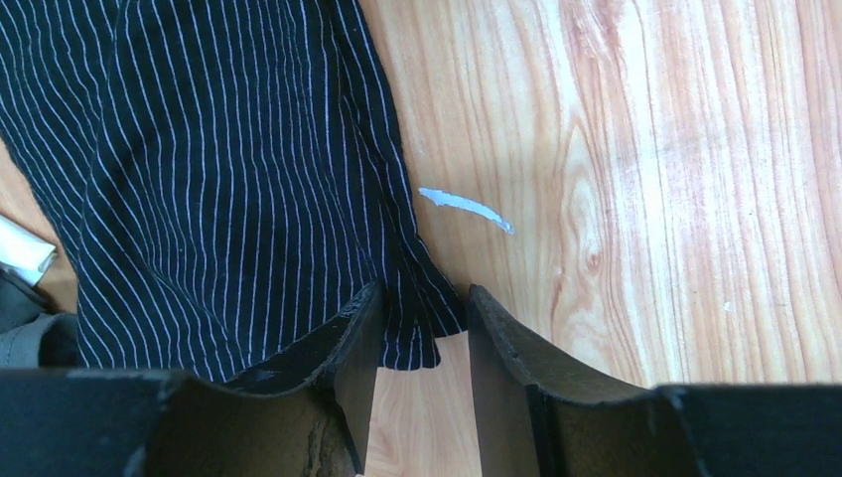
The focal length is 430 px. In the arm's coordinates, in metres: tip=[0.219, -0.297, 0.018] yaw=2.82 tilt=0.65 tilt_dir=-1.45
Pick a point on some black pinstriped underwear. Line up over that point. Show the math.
Black pinstriped underwear: at (218, 179)
Where the gripper would land: (426, 291)
Gap right in the picture: about -0.075 m
Gap up in the picture: about 0.036 m
Picture right, in the arm's axes = (cos(yaw), sin(yaw)) = (cos(2.82), sin(2.82)) = (-0.949, 0.316)
Picture up, in the arm's axes = (-sin(yaw), cos(yaw)) = (-0.316, -0.949)
Move = gap right * picture right + gap up * picture up = -0.075 * (-0.949, 0.316) + 0.036 * (-0.316, -0.949) = (0.060, -0.058) m
Goal = tip + move = (0.219, -0.297) + (0.060, -0.058) = (0.279, -0.355) m
Length of the move = sqrt(0.060^2 + (-0.058)^2) = 0.083 m
Already lined up (within 0.02 m)? 0.083 >= 0.02, so no
